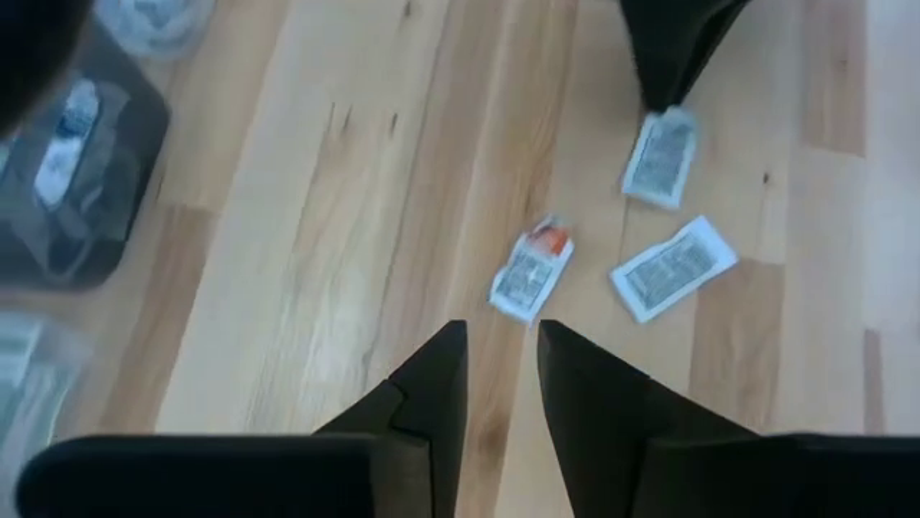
In the eye-in-hand camera, the up/down gap between the gripper's aim and the dark bin at x=65, y=160 is 0.03 m up.
The lateral offset of the dark bin at x=65, y=160 from the gripper fingertips is 0.19 m left.
The fingertips would draw level with the dark bin at x=65, y=160 after a forward move of 0.12 m.
